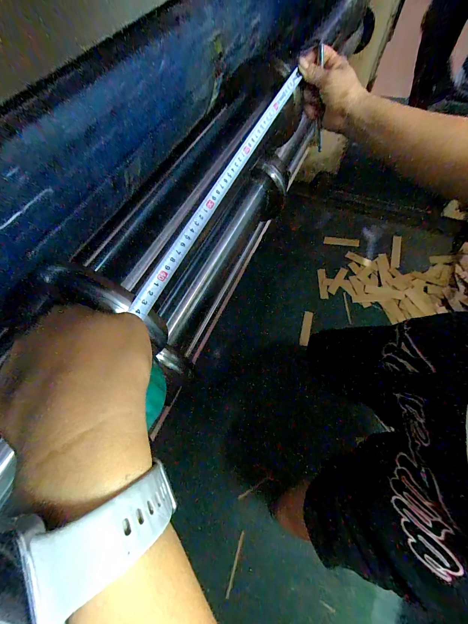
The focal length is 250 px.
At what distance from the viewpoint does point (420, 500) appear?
35.3cm

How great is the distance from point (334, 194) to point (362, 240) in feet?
2.44

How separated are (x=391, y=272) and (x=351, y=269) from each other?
19.7cm

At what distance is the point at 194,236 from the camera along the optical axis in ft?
0.84

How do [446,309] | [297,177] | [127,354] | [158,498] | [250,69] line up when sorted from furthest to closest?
[446,309]
[297,177]
[250,69]
[127,354]
[158,498]

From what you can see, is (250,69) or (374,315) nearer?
(250,69)

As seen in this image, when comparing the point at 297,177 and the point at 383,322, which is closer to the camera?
the point at 297,177

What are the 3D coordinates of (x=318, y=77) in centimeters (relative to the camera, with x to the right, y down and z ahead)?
(12.6, -35.3, 38.0)

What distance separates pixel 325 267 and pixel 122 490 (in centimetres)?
140.0

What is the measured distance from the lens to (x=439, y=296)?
121.8 centimetres

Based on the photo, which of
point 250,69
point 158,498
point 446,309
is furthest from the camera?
point 446,309

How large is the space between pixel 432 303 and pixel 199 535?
1.34 meters

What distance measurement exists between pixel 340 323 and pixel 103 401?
1.33 meters

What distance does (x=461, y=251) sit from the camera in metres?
1.25

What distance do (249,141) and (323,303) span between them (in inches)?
44.02

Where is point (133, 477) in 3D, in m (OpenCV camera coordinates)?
(-0.037, 0.062, 0.094)

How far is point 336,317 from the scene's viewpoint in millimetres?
1308

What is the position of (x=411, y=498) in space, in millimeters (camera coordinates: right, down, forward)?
(251, 264, 357)

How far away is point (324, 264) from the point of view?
1344mm

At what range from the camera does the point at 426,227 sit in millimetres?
1280

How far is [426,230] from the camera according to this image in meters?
1.28

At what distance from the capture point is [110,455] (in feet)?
0.31

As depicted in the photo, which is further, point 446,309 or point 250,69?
point 446,309
